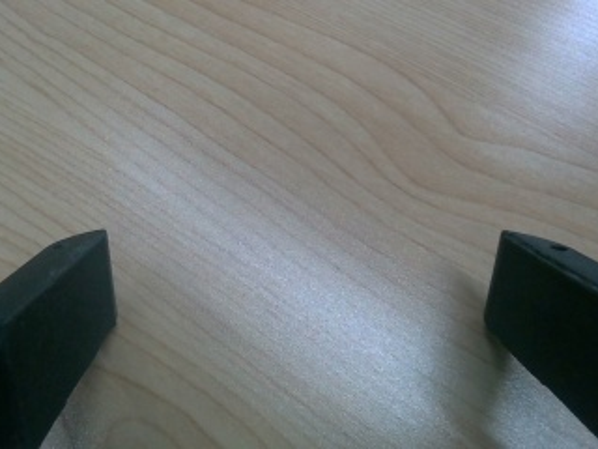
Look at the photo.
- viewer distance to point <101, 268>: 0.077m
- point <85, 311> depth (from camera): 0.071m
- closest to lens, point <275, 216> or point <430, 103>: Point <275, 216>
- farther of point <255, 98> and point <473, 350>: Point <255, 98>
